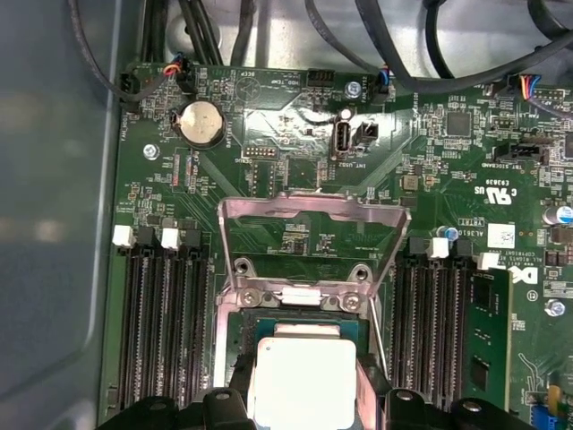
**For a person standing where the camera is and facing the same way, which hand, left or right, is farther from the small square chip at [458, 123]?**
left

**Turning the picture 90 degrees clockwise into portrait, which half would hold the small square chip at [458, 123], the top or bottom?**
bottom

